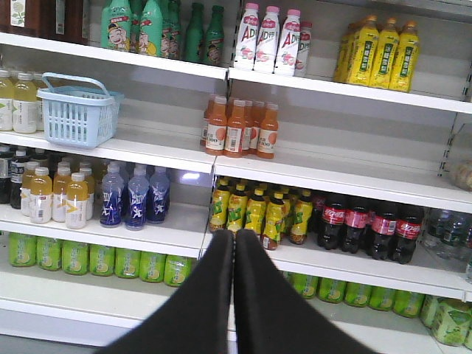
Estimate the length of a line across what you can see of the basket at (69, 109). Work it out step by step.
Actual span ≈ 22.9 cm
Opposite edges: (43, 106), (116, 117)
Span in pixels = √((116 − 43)² + (117 − 106)²) = 74 px
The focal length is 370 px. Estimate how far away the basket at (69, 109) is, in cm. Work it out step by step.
Depth = focal length × actual span ÷ span in pixels = 370 × 22.9 ÷ 74 = 114.5 cm
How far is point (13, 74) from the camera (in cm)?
115.5
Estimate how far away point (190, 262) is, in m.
1.397
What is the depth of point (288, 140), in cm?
146.2
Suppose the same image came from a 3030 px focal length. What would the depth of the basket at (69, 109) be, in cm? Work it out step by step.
Depth = focal length × actual span ÷ span in pixels = 3030 × 22.9 ÷ 74 = 937.7 cm
